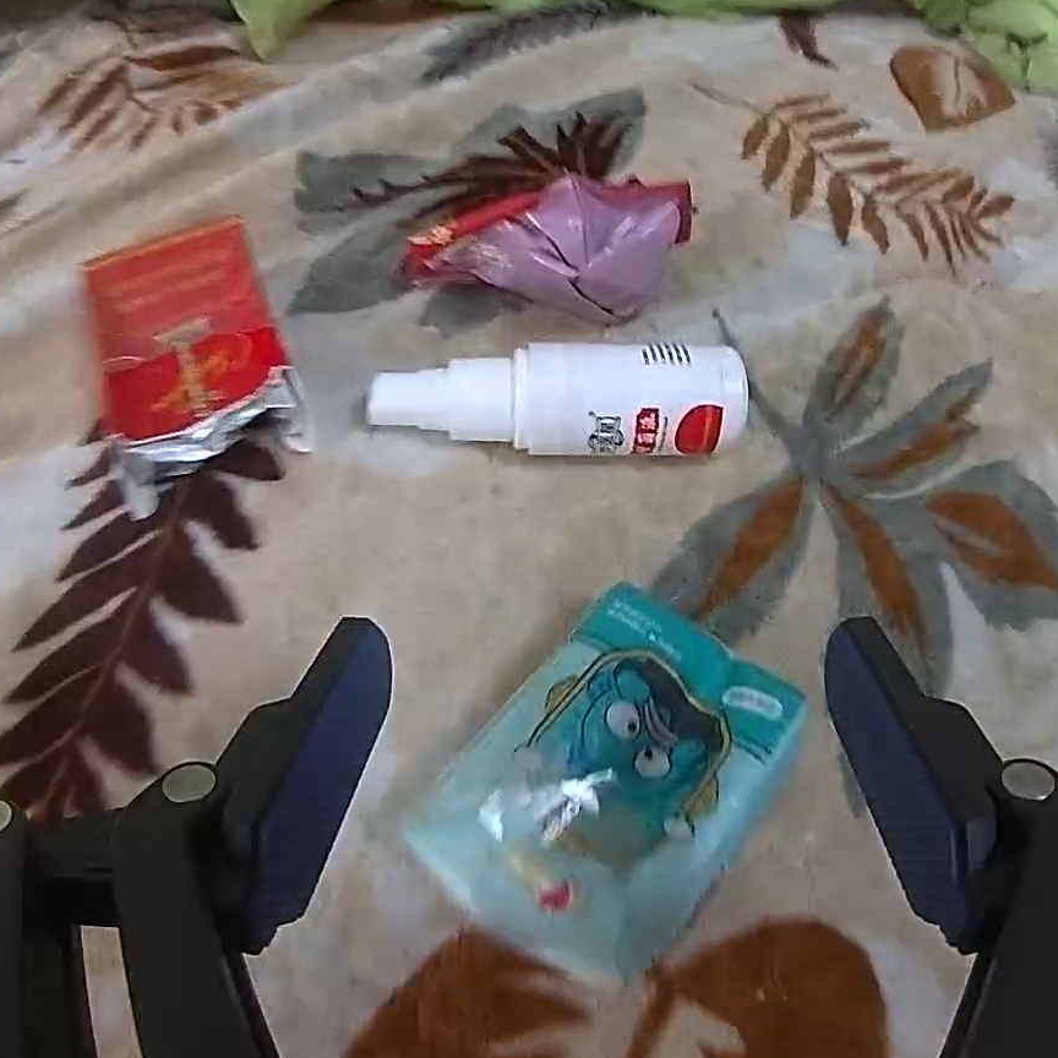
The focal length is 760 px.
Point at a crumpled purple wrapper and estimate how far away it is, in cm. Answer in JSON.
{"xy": [577, 247], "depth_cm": 20.6}
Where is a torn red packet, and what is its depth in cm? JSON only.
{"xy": [185, 339], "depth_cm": 17.8}
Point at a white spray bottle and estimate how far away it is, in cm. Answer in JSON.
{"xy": [577, 401], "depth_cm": 18.8}
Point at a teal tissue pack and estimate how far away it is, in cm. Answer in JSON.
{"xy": [614, 780], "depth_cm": 13.3}
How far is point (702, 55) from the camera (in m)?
0.385
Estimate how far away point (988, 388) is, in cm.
24.9
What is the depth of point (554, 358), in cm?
19.2
